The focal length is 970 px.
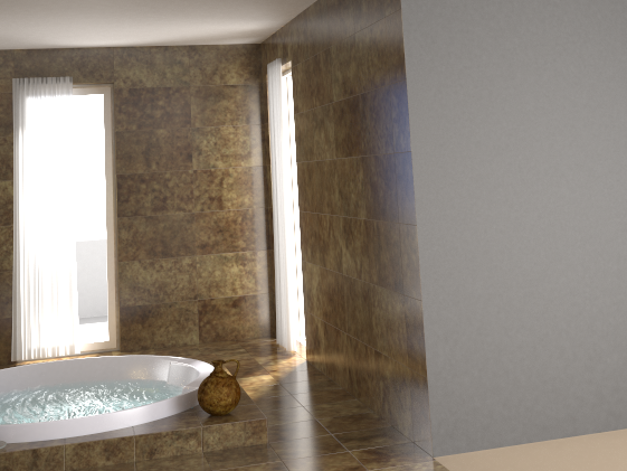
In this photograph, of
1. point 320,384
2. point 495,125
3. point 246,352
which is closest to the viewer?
point 495,125

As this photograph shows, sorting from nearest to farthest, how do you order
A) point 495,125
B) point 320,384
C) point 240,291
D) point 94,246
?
1. point 495,125
2. point 320,384
3. point 240,291
4. point 94,246

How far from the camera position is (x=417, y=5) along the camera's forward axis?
15.6 ft

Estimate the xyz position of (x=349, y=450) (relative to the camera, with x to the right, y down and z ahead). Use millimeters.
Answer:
(180, 1020, 5091)

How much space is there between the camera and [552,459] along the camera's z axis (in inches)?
186

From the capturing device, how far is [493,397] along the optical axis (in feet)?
16.2

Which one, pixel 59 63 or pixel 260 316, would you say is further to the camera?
pixel 260 316

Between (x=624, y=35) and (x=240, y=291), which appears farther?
(x=240, y=291)

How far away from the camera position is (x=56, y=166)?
26.4 ft

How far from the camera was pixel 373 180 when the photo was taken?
543cm

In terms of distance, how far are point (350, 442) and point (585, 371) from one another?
4.04ft

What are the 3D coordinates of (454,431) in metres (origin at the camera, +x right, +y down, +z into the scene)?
(0.67, 0.90, 4.90)

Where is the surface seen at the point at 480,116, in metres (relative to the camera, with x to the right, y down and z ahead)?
(0.84, -0.59, 4.86)

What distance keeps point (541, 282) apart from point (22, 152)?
186 inches

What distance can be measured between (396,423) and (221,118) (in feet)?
12.4

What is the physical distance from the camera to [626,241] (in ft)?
16.7

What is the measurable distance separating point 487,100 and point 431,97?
302mm

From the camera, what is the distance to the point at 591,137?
5.01m

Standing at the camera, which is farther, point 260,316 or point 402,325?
point 260,316

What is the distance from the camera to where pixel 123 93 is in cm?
817

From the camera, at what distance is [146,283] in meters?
8.31

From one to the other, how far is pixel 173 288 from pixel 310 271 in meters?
1.70

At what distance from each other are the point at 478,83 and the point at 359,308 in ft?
5.54
